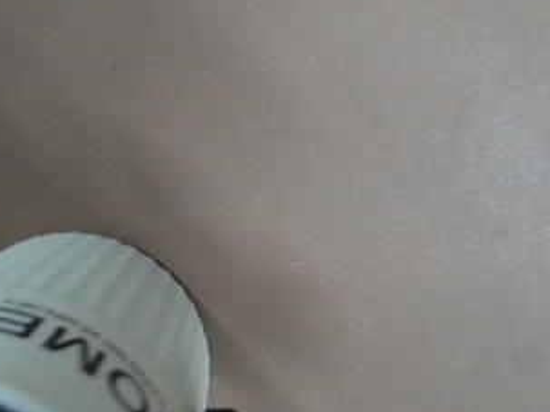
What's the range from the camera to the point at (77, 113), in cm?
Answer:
18.8
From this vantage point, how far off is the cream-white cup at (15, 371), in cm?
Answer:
11.4
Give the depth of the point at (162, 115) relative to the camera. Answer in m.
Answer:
0.188
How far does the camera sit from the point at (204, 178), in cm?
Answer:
19.1
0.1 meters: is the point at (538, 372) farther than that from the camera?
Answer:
Yep.
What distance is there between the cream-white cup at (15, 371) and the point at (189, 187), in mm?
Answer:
86
